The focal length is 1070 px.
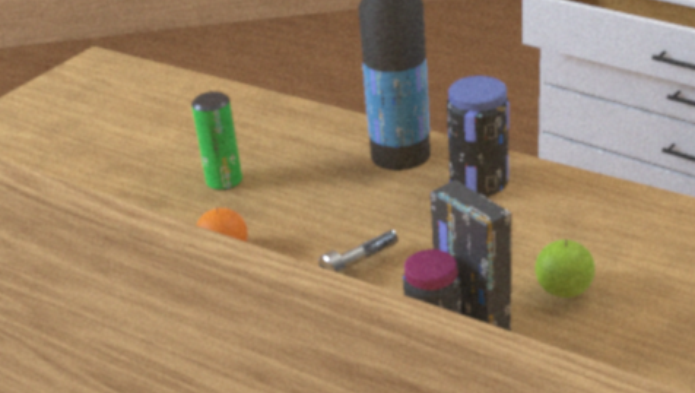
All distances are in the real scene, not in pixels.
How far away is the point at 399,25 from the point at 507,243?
406 mm

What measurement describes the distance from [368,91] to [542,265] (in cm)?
39.1

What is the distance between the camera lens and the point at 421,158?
153.7 cm

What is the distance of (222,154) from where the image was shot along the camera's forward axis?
1.496 metres

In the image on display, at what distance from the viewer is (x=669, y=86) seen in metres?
2.193

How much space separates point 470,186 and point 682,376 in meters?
0.421

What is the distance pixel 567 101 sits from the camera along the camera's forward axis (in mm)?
2381

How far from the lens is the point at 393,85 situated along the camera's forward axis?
4.801 ft

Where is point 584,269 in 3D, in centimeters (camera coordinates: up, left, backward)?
(-8.4, -27.3, -122.7)

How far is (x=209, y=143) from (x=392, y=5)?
314 millimetres

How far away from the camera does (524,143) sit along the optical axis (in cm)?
292.5

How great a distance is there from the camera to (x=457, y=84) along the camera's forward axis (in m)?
1.425

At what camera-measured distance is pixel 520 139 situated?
2.946 m

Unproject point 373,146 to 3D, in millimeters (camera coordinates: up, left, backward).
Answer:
(71, -37, -1542)

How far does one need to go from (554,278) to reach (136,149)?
72.0cm

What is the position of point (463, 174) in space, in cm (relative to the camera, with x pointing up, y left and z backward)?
(2.9, -15.6, -144.2)

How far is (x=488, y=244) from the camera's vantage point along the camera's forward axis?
1.116 m

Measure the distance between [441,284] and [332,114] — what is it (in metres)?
0.621
